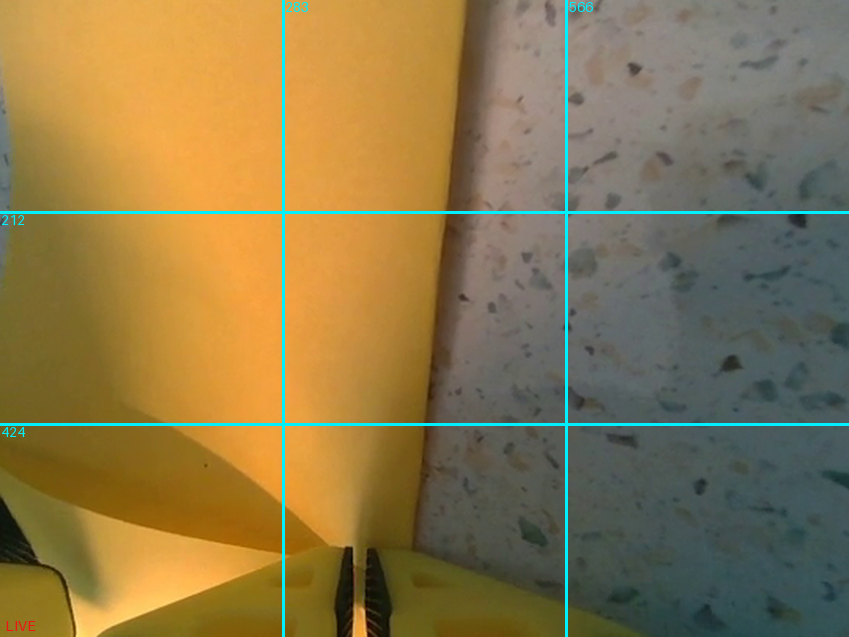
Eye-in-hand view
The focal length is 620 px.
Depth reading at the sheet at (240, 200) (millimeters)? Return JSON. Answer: {"result_mm": 92}
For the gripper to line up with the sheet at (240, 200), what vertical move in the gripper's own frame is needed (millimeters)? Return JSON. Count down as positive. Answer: {"down_mm": -51}
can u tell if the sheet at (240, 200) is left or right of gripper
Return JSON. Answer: {"result": "left"}
